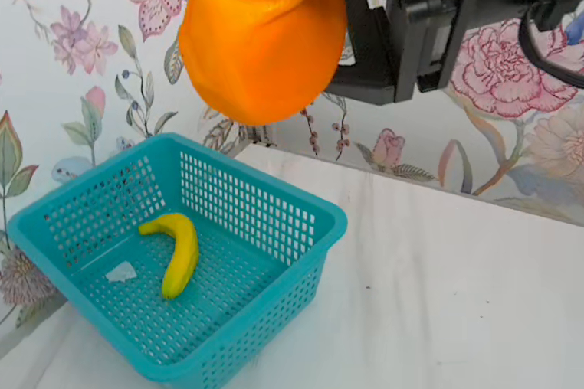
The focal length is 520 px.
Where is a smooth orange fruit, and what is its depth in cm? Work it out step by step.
Pixel: (259, 44)
Opposite edges: (180, 40), (336, 69)
Size in pixels = √((336 − 180)² + (69 − 40)²) = 159 px
True size ≈ 7.0 cm
Depth = focal length × true size / size in pixels = 520 × 7.0 / 159 = 22.9 cm
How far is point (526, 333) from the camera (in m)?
0.525
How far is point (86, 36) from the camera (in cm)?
67.8
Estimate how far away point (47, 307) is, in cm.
70.0
